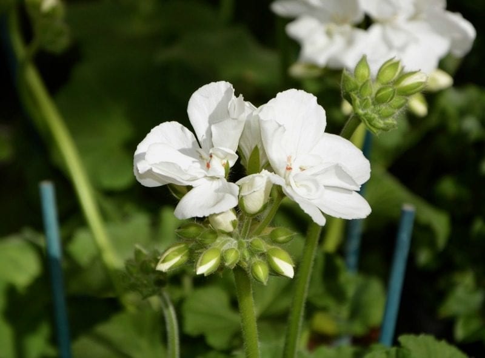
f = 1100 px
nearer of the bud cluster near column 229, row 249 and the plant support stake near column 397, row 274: The bud cluster.
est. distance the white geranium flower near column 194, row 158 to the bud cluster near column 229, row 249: 34 mm.
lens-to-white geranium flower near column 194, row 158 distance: 340 mm.
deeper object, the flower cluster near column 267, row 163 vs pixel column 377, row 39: Pixel column 377, row 39.
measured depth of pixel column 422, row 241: 570 mm.
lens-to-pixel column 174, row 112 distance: 644 mm.
